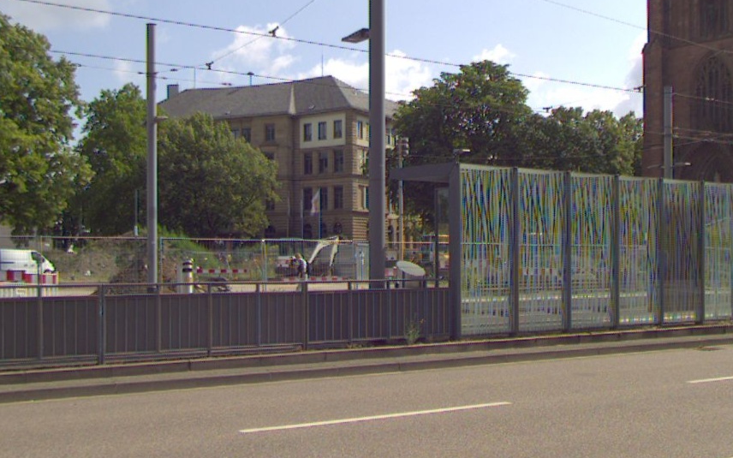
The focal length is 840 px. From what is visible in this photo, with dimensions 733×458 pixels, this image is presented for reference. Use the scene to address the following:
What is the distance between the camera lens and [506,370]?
429 inches

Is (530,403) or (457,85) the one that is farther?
(457,85)

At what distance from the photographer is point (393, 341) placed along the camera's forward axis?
12423 mm

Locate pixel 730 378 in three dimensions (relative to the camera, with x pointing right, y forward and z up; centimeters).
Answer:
(425, 996, -169)

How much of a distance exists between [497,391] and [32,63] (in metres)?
57.7

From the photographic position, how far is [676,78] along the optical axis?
80.9 m

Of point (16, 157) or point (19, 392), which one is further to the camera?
point (16, 157)

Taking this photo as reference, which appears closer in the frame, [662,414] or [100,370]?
[662,414]

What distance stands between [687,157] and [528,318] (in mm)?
70536

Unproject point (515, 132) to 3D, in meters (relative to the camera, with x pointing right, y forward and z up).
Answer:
(13.02, 74.34, 8.09)

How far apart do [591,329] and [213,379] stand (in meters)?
7.36

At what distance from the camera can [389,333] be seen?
42.3 ft

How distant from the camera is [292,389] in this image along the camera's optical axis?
9.20 m

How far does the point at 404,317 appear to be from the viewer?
499 inches

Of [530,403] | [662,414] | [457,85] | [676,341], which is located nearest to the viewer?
[662,414]

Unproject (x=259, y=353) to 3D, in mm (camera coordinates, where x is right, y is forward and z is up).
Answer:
(-1431, 11241, -1617)

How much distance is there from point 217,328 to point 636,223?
8346 mm

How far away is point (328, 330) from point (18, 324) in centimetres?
420

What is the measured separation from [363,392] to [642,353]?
5614 mm

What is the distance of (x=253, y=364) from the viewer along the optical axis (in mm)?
10787

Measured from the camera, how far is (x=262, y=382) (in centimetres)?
987

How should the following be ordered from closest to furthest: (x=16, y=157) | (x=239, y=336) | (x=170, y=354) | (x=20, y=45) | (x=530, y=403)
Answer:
(x=530, y=403), (x=170, y=354), (x=239, y=336), (x=16, y=157), (x=20, y=45)

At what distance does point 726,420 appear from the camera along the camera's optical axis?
7.29m
